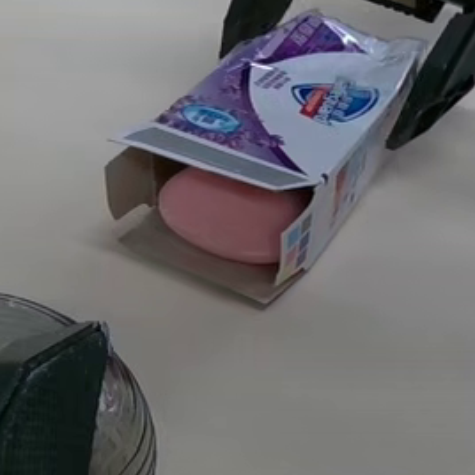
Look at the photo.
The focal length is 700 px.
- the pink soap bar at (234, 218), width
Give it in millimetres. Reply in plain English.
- Looks like 22 millimetres.
